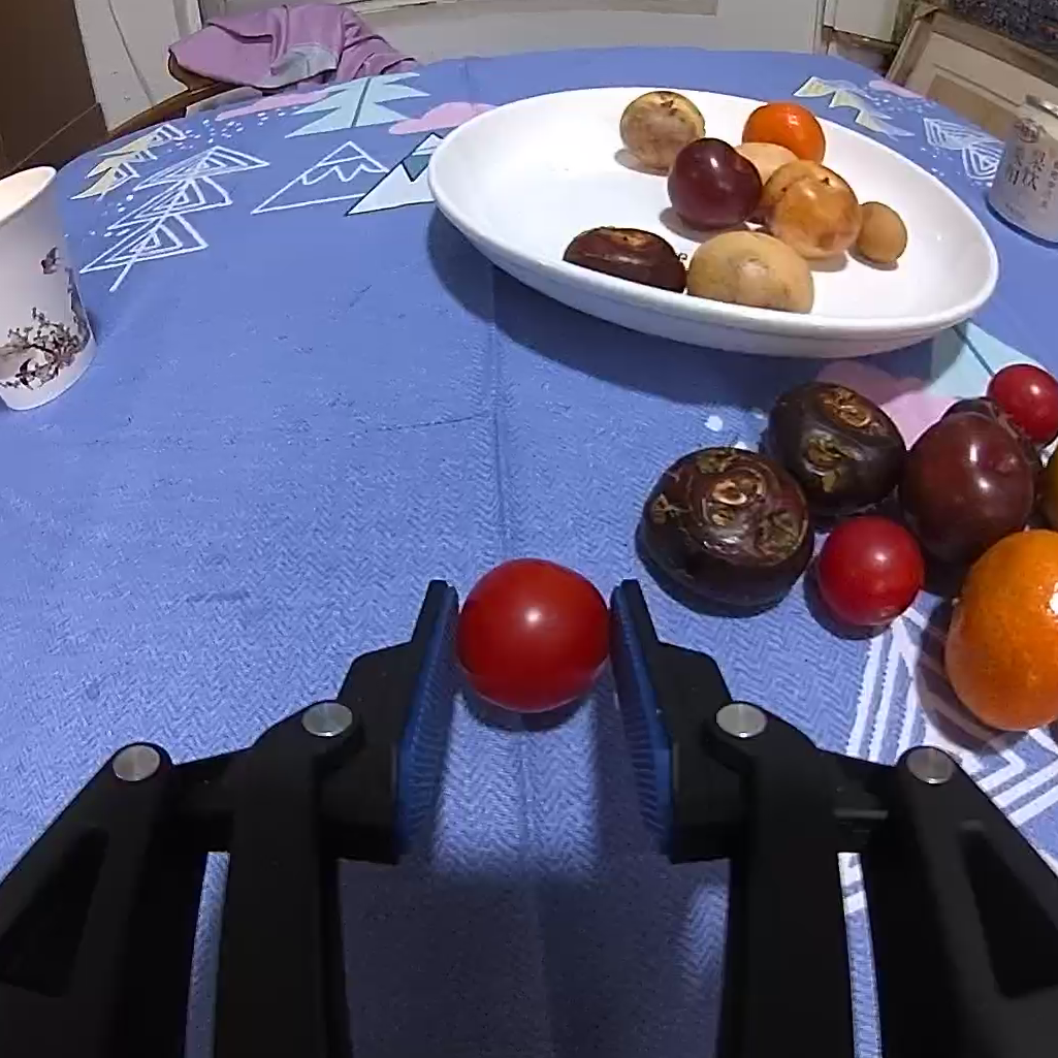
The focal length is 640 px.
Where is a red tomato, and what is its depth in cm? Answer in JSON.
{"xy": [531, 634], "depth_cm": 11.1}
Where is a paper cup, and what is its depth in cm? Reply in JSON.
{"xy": [9, 291], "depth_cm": 17.1}
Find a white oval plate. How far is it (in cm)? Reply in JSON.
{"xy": [541, 198], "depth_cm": 28.3}
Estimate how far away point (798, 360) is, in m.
0.21
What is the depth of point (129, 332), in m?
0.24
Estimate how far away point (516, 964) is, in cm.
9.2
